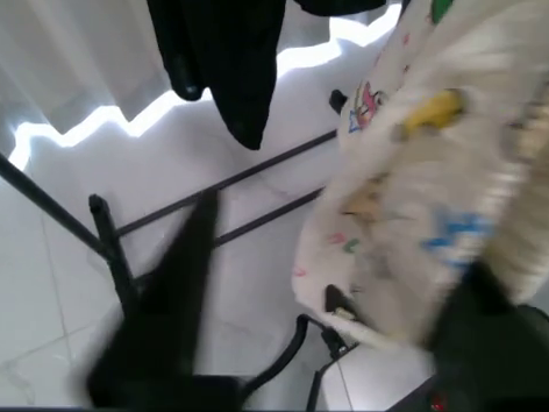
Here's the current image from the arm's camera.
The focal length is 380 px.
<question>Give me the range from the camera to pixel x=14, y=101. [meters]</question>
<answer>~0.933m</answer>
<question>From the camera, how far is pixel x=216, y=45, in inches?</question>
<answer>~18.9in</answer>
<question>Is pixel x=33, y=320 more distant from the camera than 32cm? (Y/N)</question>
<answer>Y</answer>
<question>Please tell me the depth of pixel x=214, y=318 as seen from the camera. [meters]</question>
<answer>~0.797m</answer>
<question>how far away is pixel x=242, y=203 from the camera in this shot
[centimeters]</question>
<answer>~91.2cm</answer>
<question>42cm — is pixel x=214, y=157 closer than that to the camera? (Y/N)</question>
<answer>N</answer>
